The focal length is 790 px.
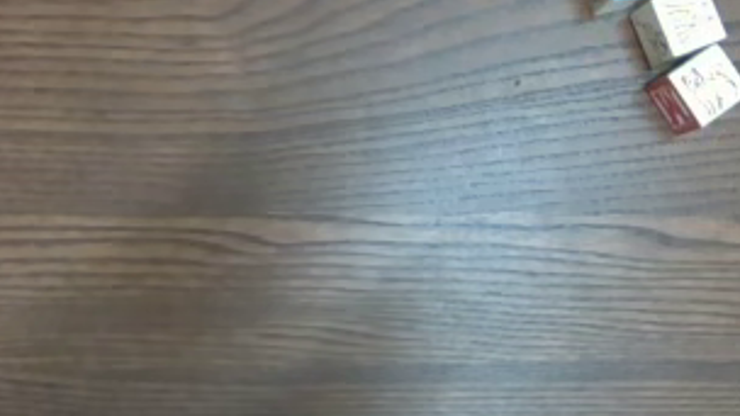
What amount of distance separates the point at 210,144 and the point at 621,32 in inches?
8.41

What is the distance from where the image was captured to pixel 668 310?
0.389 meters

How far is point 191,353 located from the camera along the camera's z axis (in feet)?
1.250

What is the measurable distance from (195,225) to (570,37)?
20.7 cm

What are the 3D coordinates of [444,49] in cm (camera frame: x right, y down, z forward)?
(3.8, -7.9, 39.2)

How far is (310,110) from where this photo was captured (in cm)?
38.8

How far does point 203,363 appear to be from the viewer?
38.1 centimetres

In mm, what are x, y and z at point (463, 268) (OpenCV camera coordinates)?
(47, 30, 387)

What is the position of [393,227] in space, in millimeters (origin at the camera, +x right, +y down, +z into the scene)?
(12, 9, 387)

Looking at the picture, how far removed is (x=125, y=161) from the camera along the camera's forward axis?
1.261 feet

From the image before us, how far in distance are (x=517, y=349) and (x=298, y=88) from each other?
0.166m

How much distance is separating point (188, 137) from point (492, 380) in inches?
7.42

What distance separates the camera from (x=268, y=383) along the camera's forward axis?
382mm

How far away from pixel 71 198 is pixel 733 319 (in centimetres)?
33.1

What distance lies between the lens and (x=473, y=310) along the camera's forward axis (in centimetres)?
38.6

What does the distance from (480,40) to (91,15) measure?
18.9 cm

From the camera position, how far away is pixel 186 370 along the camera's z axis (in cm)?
38.1

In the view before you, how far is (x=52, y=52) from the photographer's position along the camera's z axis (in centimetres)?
38.6
